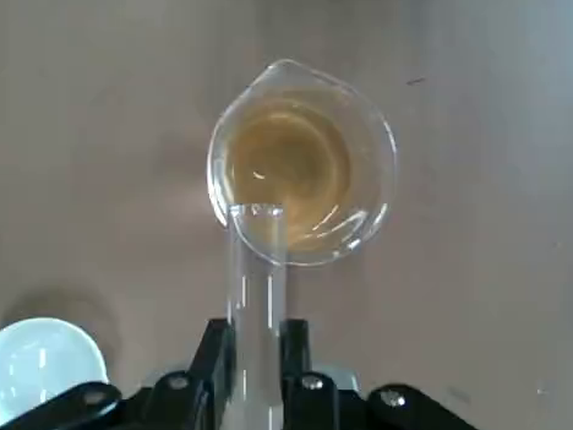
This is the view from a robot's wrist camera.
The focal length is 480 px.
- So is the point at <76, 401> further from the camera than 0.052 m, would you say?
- Yes.
